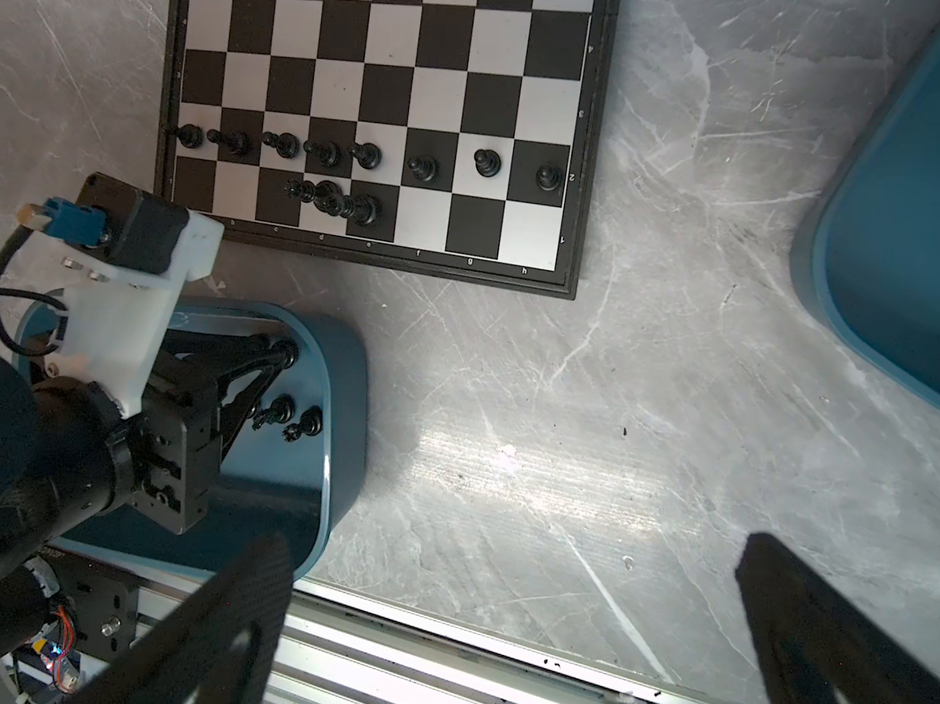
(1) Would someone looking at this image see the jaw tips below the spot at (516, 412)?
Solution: Yes.
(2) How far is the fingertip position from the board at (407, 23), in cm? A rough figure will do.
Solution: 30 cm.
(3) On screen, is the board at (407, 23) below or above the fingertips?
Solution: Above.
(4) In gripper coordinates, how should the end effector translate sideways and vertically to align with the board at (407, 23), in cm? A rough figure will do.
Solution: Left 6 cm, then up 10 cm.
